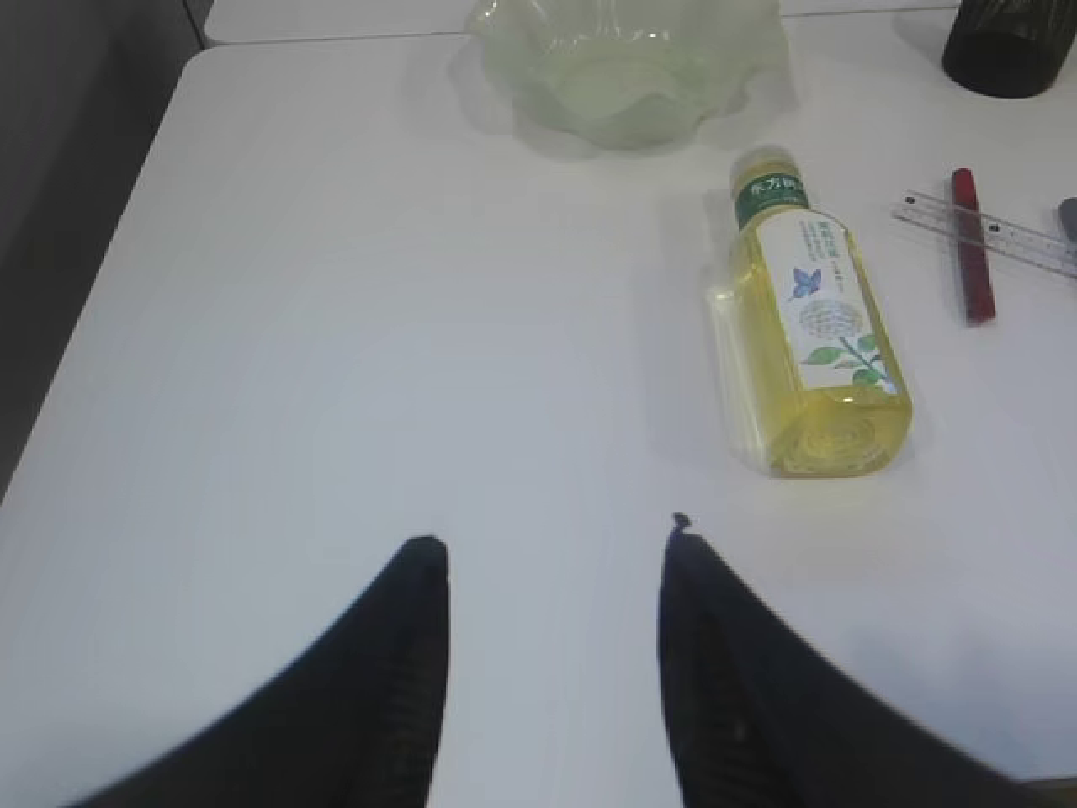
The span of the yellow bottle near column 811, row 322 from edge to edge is 6.3cm.
